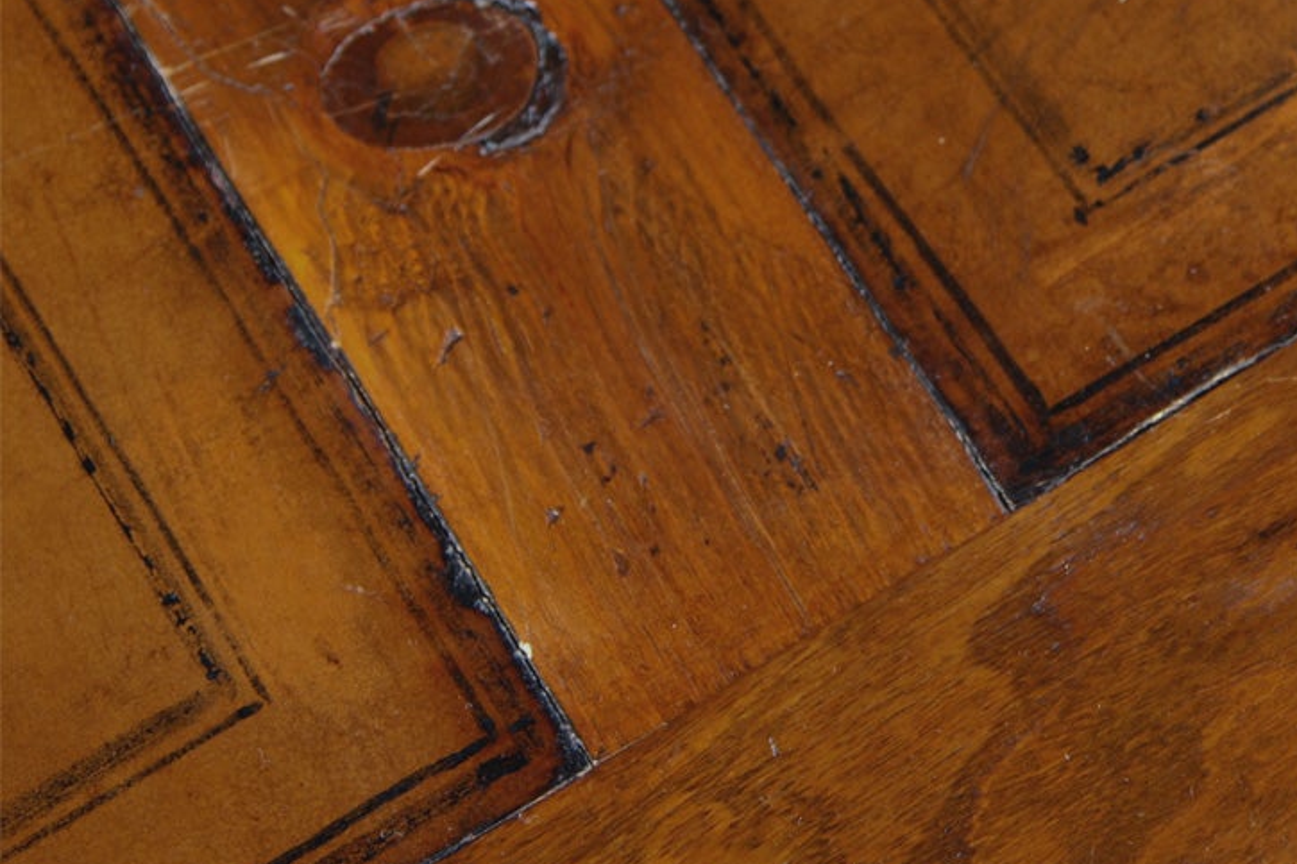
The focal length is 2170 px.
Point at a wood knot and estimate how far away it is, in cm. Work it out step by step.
Location: (448, 76)
Endpoints: (321, 88), (564, 63)
Size in the image = √((564 − 321)² + (88 − 63)²) = 244 px
True size ≈ 2.4 cm
Depth = focal length × true size / size in the image = 2170 × 2.4 / 244 = 21.3 cm
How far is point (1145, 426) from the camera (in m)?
0.21
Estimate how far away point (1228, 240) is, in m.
0.21
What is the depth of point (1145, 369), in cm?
21.1
